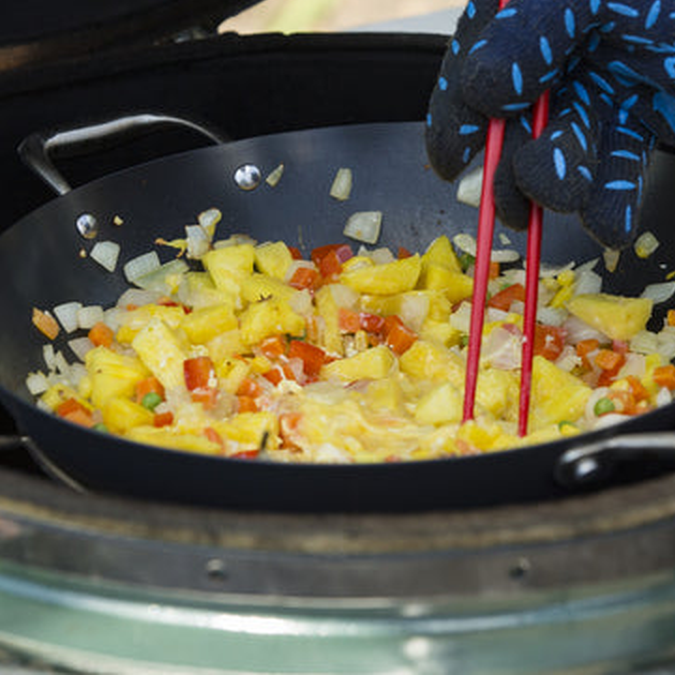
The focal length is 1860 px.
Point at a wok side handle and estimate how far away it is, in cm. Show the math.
Position in the image: (98, 137)
Opposite edges: (17, 154), (222, 132)
Span in pixels = sqrt((222 - 17)**2 + (154 - 132)**2) = 206 px
Physical span ~ 8.9 cm
Depth = focal length * physical span / span in pixels = 1860 * 8.9 / 206 = 80.4 cm
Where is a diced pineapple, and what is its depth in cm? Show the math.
Position in the image: (612, 314)
Opposite edges: (567, 306), (647, 319)
Span in pixels = sqrt((647 - 567)**2 + (319 - 306)**2) = 81 px
Physical span ~ 3.3 cm
Depth = focal length * physical span / span in pixels = 1860 * 3.3 / 81 = 75.8 cm
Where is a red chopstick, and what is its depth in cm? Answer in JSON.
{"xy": [488, 214], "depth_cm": 67.3}
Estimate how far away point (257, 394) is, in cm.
71.9
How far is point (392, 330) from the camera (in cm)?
76.1
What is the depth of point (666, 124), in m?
0.69
